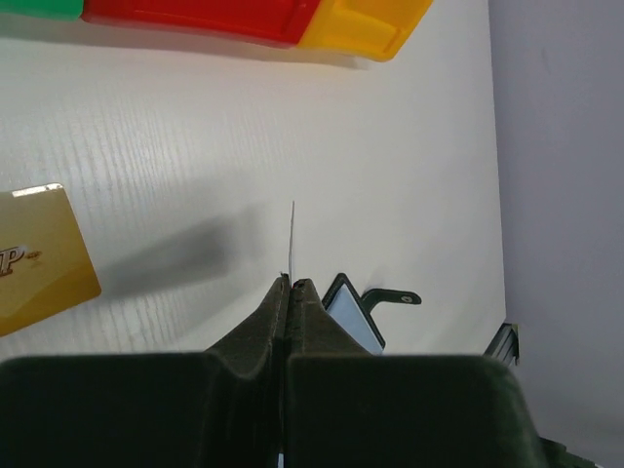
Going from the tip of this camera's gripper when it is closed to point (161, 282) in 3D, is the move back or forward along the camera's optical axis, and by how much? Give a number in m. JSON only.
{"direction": "forward", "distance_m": 0.050}

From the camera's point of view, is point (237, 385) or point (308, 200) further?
point (308, 200)

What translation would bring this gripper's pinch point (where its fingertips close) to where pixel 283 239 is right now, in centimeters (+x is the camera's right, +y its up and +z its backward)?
(-1.5, 1.8, -11.8)

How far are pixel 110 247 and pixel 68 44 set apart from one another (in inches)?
3.56

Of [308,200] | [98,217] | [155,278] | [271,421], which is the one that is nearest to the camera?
[271,421]

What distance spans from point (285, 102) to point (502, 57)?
0.550 m

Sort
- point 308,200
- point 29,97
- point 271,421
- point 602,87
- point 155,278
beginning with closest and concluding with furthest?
point 271,421, point 29,97, point 155,278, point 308,200, point 602,87

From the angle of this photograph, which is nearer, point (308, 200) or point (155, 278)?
point (155, 278)

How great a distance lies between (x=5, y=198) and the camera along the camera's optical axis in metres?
0.149

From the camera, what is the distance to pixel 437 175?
1.536 ft

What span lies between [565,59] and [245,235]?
2.051 feet

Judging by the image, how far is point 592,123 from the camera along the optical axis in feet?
1.947

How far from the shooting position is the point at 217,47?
0.730 ft

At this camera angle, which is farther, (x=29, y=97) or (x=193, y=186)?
(x=193, y=186)

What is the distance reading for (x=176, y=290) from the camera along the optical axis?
0.206 meters

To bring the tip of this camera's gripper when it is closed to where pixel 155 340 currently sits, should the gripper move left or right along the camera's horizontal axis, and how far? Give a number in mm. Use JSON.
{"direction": "left", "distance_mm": 76}

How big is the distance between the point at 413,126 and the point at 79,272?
355mm

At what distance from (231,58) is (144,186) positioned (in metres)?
0.098

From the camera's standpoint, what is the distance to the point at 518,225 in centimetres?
70.2

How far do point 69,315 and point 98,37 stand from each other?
4.98 inches

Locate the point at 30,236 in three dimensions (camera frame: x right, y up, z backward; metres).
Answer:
(-0.116, 0.001, -0.155)

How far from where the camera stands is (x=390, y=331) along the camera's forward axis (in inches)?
15.16

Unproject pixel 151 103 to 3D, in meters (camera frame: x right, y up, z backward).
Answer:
(-0.083, 0.069, -0.193)

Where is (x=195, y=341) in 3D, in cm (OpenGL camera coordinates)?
(-6.7, -5.8, -21.5)

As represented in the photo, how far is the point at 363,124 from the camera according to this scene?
0.340 meters

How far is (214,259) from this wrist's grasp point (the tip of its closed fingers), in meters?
0.091

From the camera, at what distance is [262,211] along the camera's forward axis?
252mm
